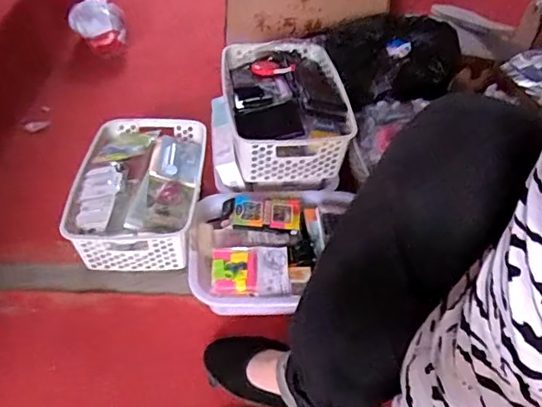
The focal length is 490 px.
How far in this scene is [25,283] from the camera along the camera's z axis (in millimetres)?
745

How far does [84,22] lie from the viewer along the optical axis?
1175 mm

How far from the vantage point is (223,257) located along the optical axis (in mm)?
696

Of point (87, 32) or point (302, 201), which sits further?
point (87, 32)

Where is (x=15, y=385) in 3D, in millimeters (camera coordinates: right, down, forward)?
(-338, 240, 646)

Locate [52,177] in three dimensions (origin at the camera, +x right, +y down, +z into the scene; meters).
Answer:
(-0.446, -0.052, 0.995)

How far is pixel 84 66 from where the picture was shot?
3.978 ft

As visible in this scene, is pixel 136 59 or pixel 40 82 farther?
pixel 136 59

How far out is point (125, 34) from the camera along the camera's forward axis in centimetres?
123.8

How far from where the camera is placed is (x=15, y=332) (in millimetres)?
691

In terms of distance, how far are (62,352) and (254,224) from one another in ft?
1.060

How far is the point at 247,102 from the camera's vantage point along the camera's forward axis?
785 mm

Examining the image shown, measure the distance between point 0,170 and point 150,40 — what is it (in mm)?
530

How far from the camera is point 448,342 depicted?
0.296 m

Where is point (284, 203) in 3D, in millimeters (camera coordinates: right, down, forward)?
(22, 0, 781)

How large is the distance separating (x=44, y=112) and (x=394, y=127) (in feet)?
2.426

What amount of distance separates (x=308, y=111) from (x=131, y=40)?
69.2 centimetres

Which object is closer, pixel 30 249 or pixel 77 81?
pixel 30 249

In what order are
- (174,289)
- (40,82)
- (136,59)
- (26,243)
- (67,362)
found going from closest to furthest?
1. (67,362)
2. (174,289)
3. (26,243)
4. (40,82)
5. (136,59)

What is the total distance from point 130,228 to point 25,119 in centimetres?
51.2

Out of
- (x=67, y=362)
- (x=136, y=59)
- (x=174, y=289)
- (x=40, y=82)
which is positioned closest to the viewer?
(x=67, y=362)

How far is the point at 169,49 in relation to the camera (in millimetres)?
1280

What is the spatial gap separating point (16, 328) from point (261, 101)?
49.6 cm
